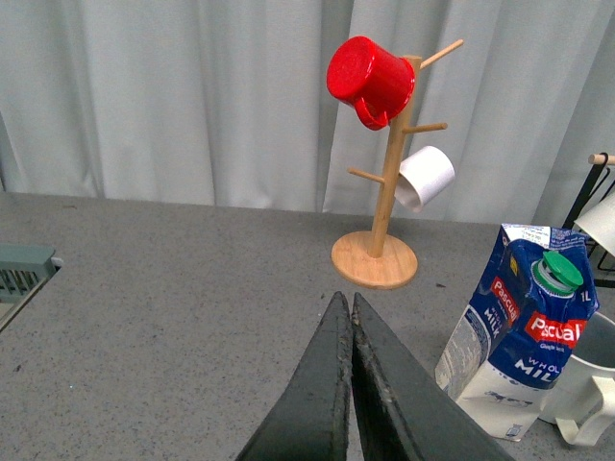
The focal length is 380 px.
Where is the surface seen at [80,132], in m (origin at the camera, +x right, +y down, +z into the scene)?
(-0.390, -0.180, 0.655)

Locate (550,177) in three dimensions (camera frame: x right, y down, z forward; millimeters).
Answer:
(429, -105, 672)

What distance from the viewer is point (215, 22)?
547 millimetres

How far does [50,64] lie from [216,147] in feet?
0.907

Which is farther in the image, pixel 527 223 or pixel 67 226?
pixel 527 223

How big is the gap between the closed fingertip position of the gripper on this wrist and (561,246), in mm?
267

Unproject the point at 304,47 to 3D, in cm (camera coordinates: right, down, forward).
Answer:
(-0.4, -27.3, 55.1)

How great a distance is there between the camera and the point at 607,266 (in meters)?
0.599

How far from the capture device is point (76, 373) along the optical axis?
397 mm

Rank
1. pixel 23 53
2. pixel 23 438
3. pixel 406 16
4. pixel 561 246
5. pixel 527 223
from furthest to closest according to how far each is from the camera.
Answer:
pixel 527 223 > pixel 23 53 > pixel 406 16 > pixel 23 438 > pixel 561 246

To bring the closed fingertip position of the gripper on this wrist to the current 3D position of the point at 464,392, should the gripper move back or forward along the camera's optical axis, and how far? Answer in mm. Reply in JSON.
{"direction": "forward", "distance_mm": 231}

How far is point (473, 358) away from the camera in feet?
1.132

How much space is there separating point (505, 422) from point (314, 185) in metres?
0.450

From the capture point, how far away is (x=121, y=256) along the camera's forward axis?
0.563 metres

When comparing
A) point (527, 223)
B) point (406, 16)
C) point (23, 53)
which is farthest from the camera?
point (527, 223)

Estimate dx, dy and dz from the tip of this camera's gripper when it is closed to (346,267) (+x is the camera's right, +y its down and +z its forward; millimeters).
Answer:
(47, 26, 454)

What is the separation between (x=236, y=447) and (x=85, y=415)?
5.89 inches

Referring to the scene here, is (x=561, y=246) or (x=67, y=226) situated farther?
(x=67, y=226)

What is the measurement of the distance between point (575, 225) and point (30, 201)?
0.946m

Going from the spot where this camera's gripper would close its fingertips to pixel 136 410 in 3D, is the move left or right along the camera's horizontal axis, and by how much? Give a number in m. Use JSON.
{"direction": "left", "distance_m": 0.174}

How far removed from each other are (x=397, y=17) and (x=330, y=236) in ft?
1.104

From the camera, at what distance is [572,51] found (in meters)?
0.541

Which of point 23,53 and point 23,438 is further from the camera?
point 23,53

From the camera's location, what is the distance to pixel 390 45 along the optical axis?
54.6cm

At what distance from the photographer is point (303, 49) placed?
553 millimetres

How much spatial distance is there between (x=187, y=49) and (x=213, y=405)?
48.4cm

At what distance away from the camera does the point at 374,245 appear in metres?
0.567
